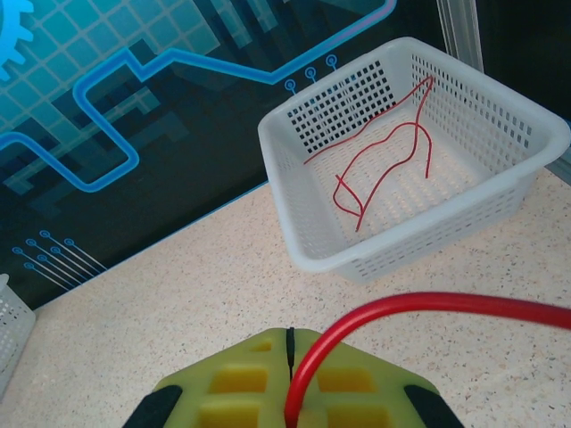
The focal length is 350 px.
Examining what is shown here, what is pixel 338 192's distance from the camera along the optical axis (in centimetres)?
51.4

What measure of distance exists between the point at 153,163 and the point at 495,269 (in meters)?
0.530

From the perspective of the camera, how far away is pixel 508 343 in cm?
29.7

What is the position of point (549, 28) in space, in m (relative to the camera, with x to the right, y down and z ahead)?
(0.289, -0.209, 0.381)

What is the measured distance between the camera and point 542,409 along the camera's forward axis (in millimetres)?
260

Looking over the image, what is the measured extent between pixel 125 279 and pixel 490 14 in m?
0.723

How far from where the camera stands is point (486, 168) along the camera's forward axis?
1.320ft

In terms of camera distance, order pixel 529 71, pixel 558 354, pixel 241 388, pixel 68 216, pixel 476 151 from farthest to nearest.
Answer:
pixel 68 216 → pixel 529 71 → pixel 476 151 → pixel 558 354 → pixel 241 388

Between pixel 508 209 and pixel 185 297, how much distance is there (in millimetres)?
446

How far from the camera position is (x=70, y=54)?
481 mm

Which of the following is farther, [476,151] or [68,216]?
[68,216]

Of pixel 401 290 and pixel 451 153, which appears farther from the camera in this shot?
pixel 451 153

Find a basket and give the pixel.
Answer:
[428, 234]

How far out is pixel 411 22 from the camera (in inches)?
20.53

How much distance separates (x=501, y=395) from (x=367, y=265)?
5.95 inches

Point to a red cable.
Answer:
(428,303)

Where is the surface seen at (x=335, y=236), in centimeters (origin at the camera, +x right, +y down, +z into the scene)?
(6.2, 2.5, 45.3)

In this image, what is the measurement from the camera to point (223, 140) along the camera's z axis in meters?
0.597

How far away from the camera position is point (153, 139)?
0.577m
